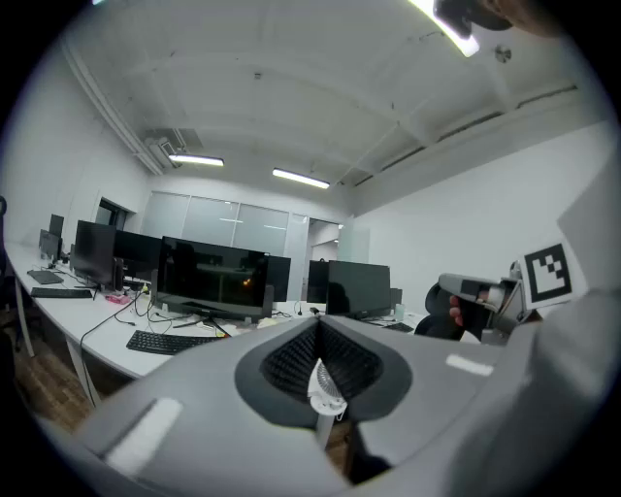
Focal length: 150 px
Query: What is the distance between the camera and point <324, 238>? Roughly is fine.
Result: 3.88 m
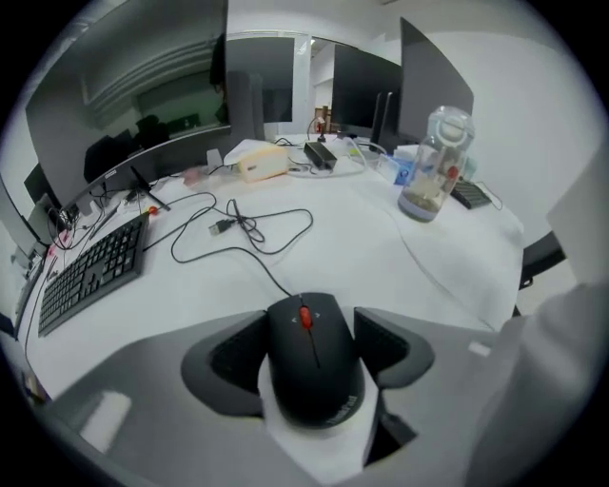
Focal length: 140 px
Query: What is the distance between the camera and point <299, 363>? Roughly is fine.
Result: 0.08 m
